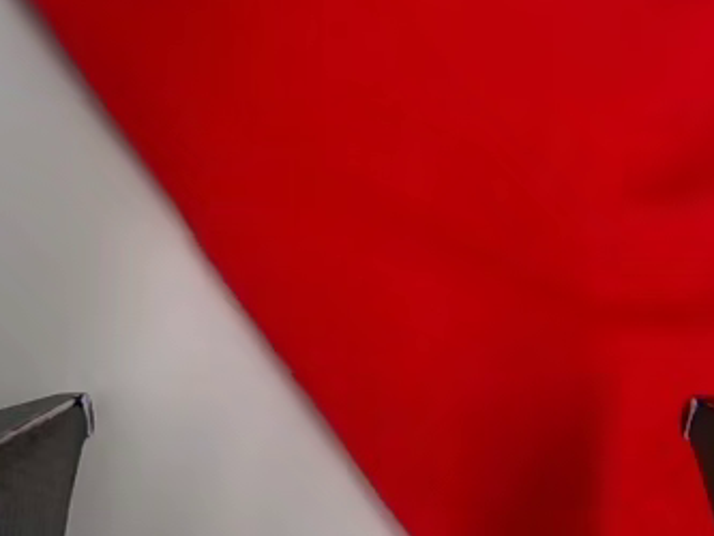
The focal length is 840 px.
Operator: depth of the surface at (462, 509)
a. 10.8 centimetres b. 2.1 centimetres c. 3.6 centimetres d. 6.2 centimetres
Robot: a
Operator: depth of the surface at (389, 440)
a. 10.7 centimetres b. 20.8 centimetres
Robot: a
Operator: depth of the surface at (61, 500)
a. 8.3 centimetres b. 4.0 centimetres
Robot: a
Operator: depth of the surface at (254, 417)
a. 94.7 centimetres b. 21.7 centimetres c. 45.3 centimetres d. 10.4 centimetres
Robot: d
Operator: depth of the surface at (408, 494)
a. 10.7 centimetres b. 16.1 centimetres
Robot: a
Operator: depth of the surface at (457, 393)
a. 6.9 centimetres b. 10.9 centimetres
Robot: b
